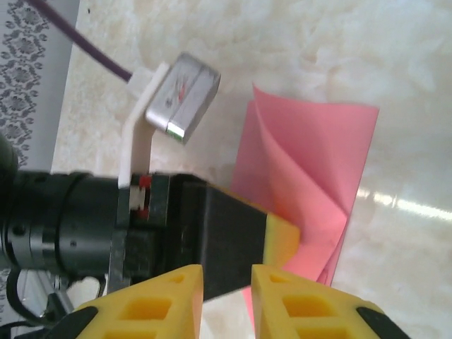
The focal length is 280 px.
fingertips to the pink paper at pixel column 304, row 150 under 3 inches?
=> No.
